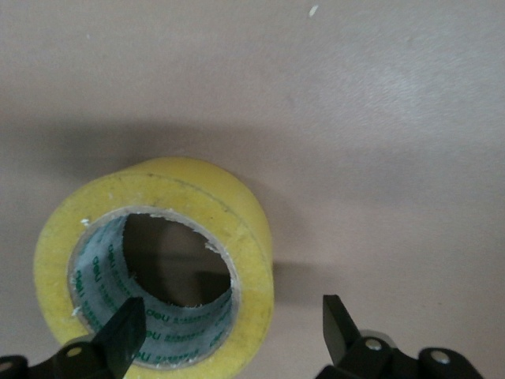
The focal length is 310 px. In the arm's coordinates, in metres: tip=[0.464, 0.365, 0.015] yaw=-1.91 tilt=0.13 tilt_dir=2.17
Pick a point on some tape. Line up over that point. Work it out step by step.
Tape: pixel (209, 339)
Going straight down, the gripper lands at: (234, 301)
Offset right in the image ≈ -0.011 m
Offset up in the image ≈ -0.011 m
Image right, in the arm's axes = (cos(yaw), sin(yaw)) = (cos(-1.91), sin(-1.91)) = (-0.333, -0.943)
Image up, in the arm's axes = (-sin(yaw), cos(yaw)) = (0.943, -0.333)
Move = offset right × image right + offset up × image up = -0.011 × (-0.333, -0.943) + (-0.011) × (0.943, -0.333) = (-0.007, 0.014) m
Goal = tip + move = (0.464, 0.365) + (-0.007, 0.014) = (0.457, 0.379) m
Distance to move = √((-0.007)² + 0.014²) = 0.016 m
Already lined up (within 0.02 m)? 0.016 < 0.02, so yes
